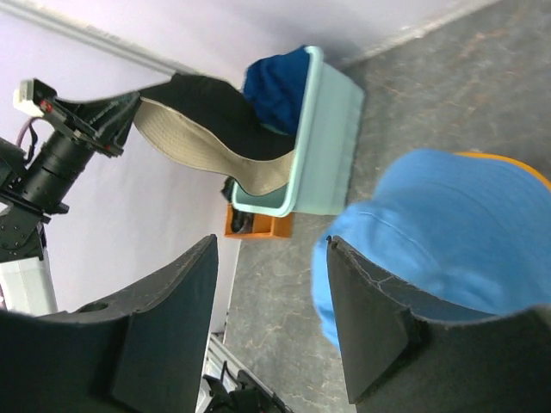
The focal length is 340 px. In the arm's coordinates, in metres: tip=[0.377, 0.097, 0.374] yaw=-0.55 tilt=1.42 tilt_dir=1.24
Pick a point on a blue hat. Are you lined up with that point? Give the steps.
Blue hat: pixel (458, 224)
Going straight down, the gripper lands at: (463, 283)
Offset right in the picture ≈ 0.002 m
Offset up in the picture ≈ 0.046 m
Picture right, in the arm's axes = (cos(yaw), sin(yaw)) = (cos(-0.55), sin(-0.55)) = (0.853, -0.523)
Picture up, in the arm's axes = (-sin(yaw), cos(yaw)) = (0.523, 0.853)
Move = offset right · picture right + offset up · picture up = 0.002 · (0.853, -0.523) + 0.046 · (0.523, 0.853) = (0.026, 0.038) m
Goal = tip + move = (0.377, 0.097) + (0.026, 0.038) = (0.403, 0.135) m
Length of the move = √(0.026² + 0.038²) = 0.046 m
Lined up (within 0.02 m)? 0.046 ≥ 0.02, so no
